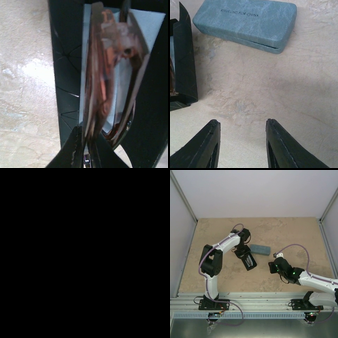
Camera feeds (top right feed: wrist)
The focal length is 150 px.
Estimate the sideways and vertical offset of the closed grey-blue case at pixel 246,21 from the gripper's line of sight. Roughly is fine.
0 centimetres to the right, 5 centimetres up
